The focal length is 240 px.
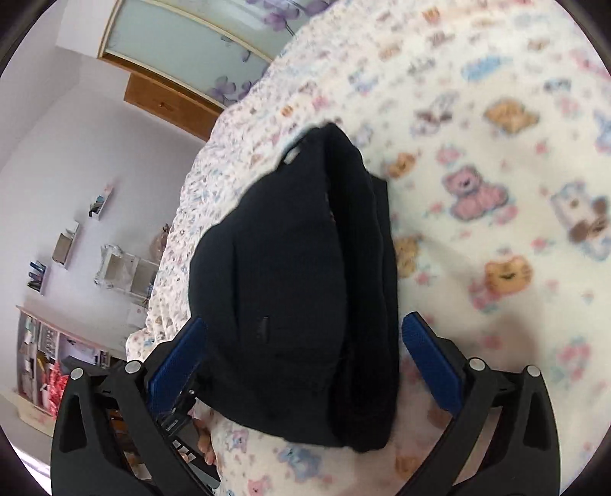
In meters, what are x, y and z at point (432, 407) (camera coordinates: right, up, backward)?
(0.061, -0.077, -0.083)

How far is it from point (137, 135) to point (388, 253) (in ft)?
11.676

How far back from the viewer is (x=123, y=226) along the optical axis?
202.7cm

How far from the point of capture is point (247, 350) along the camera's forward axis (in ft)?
0.540

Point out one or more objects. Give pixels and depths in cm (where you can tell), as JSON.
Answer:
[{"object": "pants", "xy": [290, 290], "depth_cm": 14.5}, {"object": "desk", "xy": [57, 343]}]

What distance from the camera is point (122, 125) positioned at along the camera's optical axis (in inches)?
85.56

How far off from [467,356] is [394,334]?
43 mm

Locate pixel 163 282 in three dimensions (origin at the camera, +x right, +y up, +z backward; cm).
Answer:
(-50.3, -12.1, -71.7)

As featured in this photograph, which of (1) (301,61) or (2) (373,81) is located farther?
(1) (301,61)

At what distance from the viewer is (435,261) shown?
113mm

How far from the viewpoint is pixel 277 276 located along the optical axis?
0.513ft

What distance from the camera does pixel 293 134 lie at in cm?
32.8

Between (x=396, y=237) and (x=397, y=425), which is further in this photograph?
(x=396, y=237)

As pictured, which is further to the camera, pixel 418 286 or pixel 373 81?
pixel 373 81

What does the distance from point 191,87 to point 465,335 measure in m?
2.680

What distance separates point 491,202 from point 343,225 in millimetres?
88

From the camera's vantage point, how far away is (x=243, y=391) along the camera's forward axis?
155mm

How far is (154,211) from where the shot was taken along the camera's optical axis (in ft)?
7.713
